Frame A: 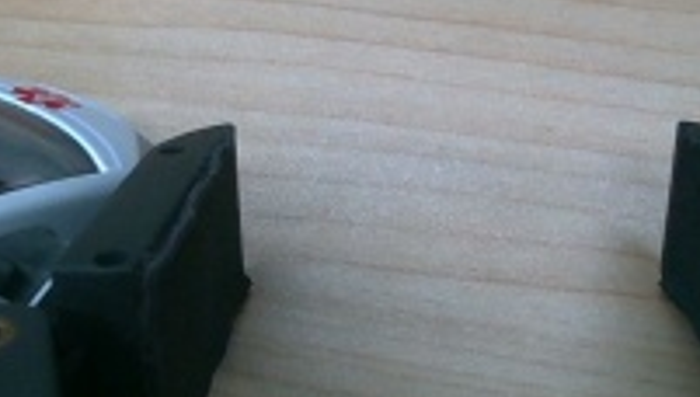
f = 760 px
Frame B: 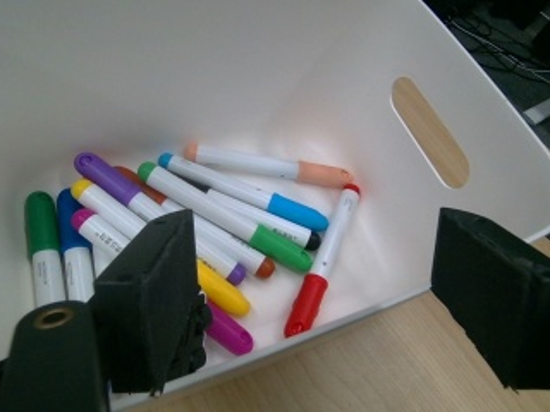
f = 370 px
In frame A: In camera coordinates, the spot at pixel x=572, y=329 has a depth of 10.5 cm.
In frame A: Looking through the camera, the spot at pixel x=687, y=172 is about 8.5 cm away.
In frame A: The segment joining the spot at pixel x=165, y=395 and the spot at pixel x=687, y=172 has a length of 6.0 cm.
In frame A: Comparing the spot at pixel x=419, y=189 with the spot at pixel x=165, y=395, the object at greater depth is the spot at pixel x=419, y=189.
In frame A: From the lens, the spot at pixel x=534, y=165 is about 11.6 cm away.
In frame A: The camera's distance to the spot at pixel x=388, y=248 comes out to 11.1 cm.
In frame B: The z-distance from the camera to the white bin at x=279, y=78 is 26.7 cm.
